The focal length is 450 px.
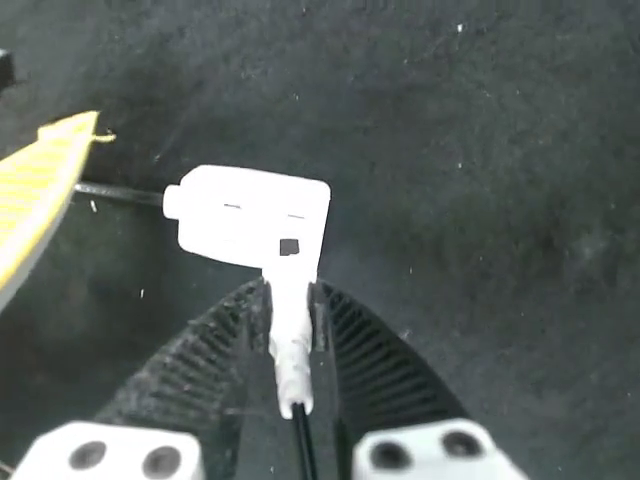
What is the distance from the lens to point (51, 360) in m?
0.19

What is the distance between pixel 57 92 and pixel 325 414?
0.16 metres

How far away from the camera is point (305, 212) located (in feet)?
0.46

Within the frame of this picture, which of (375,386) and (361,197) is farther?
(361,197)

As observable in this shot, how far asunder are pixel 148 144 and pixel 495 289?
0.14 m

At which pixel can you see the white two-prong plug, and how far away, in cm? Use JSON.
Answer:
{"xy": [290, 344], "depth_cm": 11.8}

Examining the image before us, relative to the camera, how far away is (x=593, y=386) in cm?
19.2

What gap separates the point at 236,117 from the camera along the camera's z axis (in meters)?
0.15

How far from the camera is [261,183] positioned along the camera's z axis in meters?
0.14

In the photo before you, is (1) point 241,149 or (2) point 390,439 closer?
(2) point 390,439

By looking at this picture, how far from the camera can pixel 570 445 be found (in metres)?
0.20

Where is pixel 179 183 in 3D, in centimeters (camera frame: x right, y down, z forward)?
(-4.8, -1.8, 16.3)

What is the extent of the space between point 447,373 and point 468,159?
0.297 feet

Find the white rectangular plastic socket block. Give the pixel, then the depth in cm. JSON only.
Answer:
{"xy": [251, 215], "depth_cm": 14.5}

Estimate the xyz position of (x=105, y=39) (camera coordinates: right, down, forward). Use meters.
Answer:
(-0.066, -0.061, 0.145)

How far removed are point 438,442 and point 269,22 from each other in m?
0.13

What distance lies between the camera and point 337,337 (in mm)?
107

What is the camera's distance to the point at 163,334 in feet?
0.61
